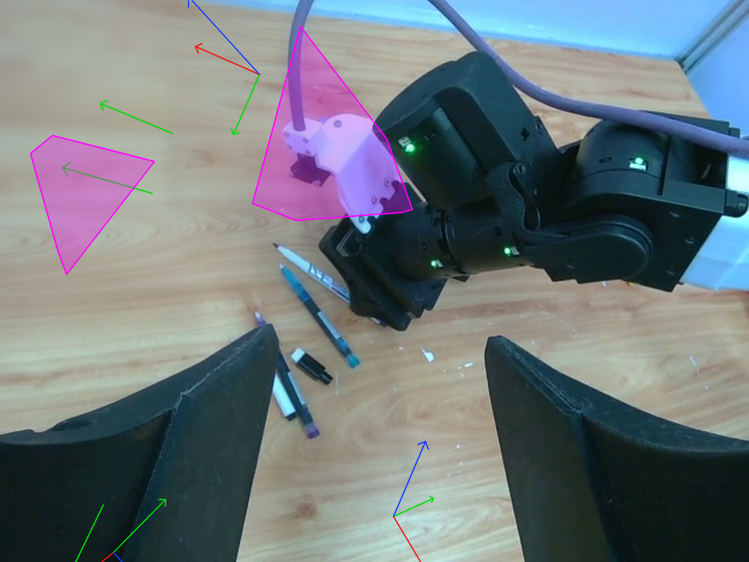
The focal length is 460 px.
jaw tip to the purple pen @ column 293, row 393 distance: 10.1 in
